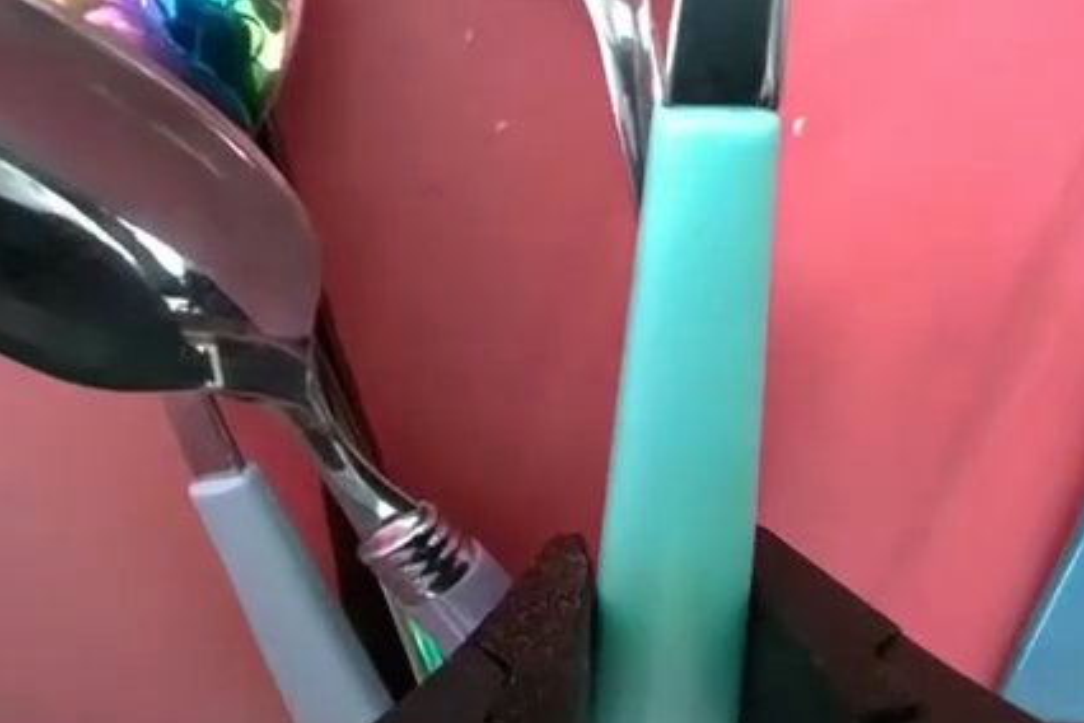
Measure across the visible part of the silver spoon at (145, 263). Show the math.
True size ≈ 2.8 cm
Edges: (70, 380), (233, 127)
Size in pixels = √((233 − 70)² + (380 − 127)²) = 301 px
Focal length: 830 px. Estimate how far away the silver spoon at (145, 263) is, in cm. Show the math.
Depth = focal length × true size ÷ size in pixels = 830 × 2.8 ÷ 301 = 7.7 cm
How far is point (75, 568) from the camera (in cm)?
11.7
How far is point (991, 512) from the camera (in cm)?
11.1
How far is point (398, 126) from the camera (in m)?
0.09
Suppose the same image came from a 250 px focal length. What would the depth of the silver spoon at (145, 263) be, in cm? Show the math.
Depth = focal length × true size ÷ size in pixels = 250 × 2.8 ÷ 301 = 2.3 cm
